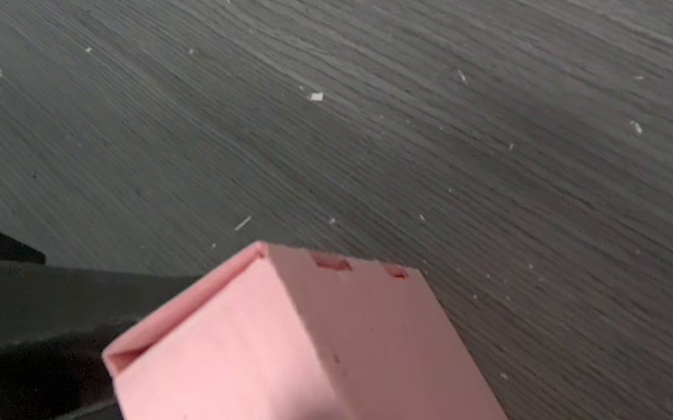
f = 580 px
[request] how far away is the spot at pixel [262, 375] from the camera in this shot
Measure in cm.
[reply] 11.2 cm
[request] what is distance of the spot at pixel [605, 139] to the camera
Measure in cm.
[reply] 17.3 cm
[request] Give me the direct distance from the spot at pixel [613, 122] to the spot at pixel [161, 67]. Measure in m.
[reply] 0.201 m
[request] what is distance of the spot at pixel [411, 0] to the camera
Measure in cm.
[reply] 21.1 cm
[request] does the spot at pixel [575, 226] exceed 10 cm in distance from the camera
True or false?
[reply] true
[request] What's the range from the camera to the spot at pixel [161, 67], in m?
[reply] 0.276 m
